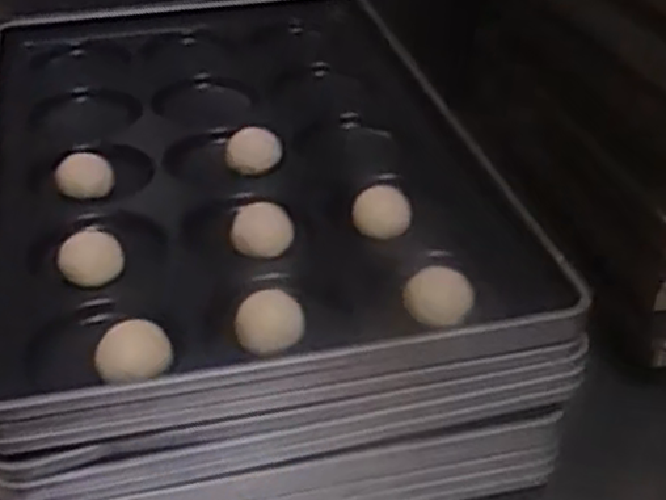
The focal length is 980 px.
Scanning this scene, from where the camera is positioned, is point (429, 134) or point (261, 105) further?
point (261, 105)

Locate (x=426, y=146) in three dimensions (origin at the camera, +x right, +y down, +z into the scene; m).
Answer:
(0.081, -0.089, 0.841)

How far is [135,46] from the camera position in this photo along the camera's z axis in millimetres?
1039

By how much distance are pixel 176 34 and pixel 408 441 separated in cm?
59.0

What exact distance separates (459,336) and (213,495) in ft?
0.62

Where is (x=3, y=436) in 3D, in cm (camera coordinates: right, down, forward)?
(-19.3, 10.9, 56.9)

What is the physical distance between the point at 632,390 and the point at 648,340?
67 millimetres

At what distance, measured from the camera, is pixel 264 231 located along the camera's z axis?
75.0 cm

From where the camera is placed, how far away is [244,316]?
64.9 centimetres

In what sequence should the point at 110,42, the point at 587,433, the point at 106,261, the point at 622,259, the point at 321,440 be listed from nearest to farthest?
1. the point at 321,440
2. the point at 106,261
3. the point at 622,259
4. the point at 587,433
5. the point at 110,42

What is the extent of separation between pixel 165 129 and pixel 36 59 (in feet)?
0.62

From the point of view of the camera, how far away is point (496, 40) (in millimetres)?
939

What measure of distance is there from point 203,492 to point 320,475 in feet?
0.26

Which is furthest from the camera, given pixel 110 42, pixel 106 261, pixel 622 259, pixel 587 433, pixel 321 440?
pixel 110 42

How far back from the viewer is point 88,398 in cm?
57.0

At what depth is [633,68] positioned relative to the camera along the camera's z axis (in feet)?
2.35

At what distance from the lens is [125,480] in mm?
610

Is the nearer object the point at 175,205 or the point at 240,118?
the point at 175,205

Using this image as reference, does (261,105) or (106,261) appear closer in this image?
(106,261)

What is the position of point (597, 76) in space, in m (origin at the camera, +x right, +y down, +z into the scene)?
(0.214, -0.140, 0.793)

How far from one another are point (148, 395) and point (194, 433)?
0.05 metres

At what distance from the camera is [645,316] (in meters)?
0.78

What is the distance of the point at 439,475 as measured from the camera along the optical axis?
67.6 centimetres
